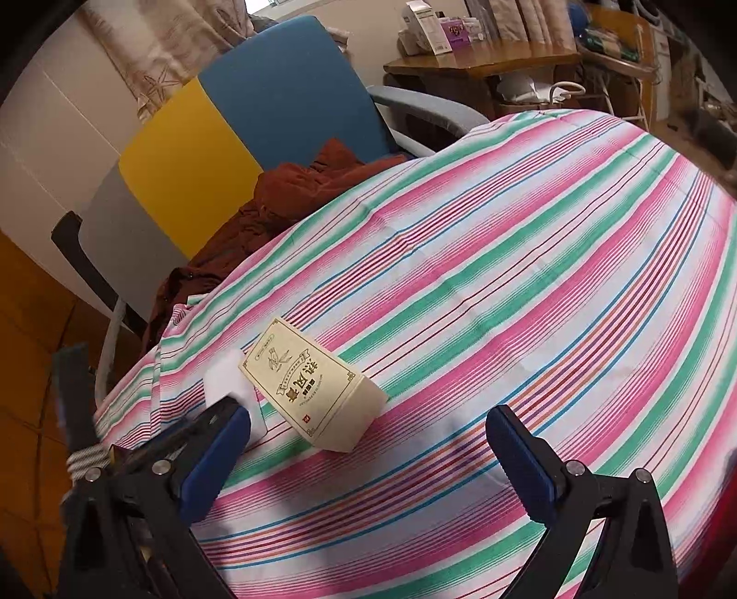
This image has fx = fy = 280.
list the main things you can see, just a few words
cream box, striped cloth, chair, brown fabric, wooden table, curtain, gripper
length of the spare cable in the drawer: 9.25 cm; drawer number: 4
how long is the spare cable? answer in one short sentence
the spare cable is 9.25 cm long.
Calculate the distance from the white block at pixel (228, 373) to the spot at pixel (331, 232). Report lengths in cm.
18.5 cm
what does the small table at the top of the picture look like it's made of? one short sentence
it looks like it's made of wood.
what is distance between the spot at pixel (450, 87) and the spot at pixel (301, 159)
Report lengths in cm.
53.8 cm
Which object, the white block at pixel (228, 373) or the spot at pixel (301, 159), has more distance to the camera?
The spot at pixel (301, 159)
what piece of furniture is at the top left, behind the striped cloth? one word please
chair
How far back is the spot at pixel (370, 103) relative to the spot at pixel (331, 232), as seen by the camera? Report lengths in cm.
32.4 cm
